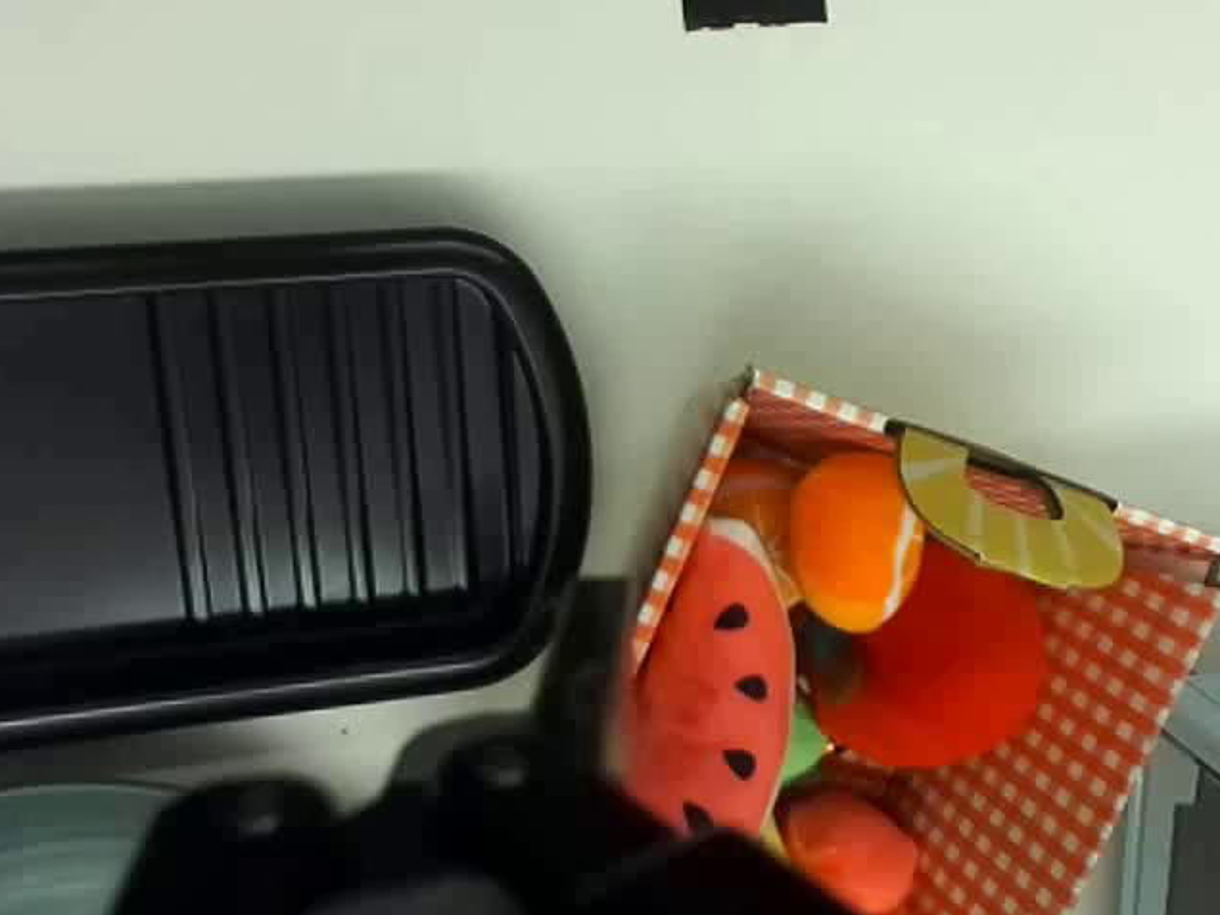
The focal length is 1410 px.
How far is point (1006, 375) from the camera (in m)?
0.523
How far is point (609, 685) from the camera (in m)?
0.131
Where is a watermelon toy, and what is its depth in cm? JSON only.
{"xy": [716, 685], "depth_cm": 40.6}
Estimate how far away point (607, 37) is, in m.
0.460
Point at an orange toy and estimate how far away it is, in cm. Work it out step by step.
Position in the image: (852, 522)
Endpoints: (856, 451), (856, 632)
Size in the image = 632 - 451 = 181 px
Actual size: about 5.6 cm
Depth = focal length * actual size / size in the image = 1410 * 5.6 / 181 = 43.6 cm
